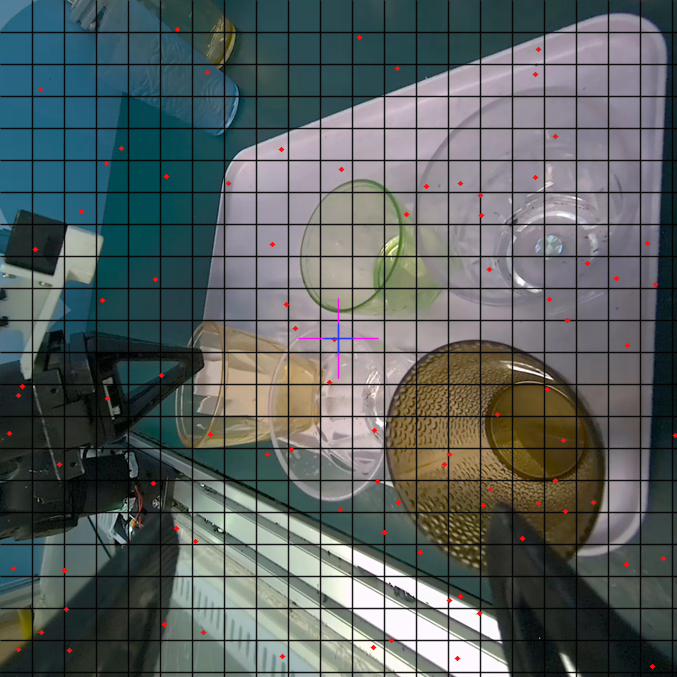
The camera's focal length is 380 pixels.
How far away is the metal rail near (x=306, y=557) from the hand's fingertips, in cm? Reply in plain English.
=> The metal rail near (x=306, y=557) is 25 centimetres away.
